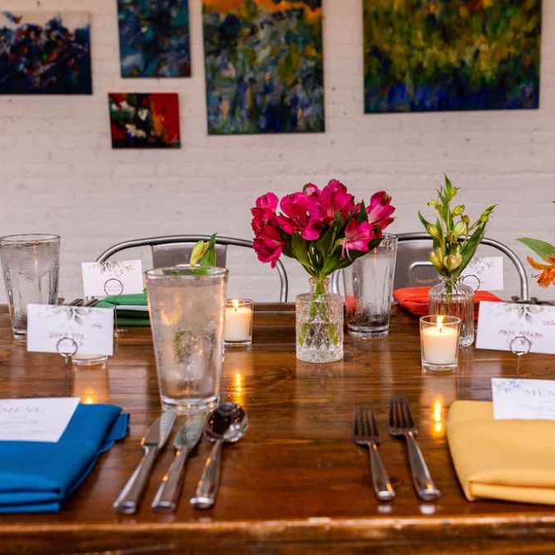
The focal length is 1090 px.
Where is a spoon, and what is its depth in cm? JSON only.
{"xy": [218, 434], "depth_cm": 104.6}
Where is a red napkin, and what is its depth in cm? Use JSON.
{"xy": [422, 299], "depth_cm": 171.1}
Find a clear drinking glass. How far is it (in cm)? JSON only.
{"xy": [188, 333], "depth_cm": 112.4}
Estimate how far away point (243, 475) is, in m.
0.973
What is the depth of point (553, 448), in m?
0.987
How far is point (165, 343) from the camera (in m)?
1.128
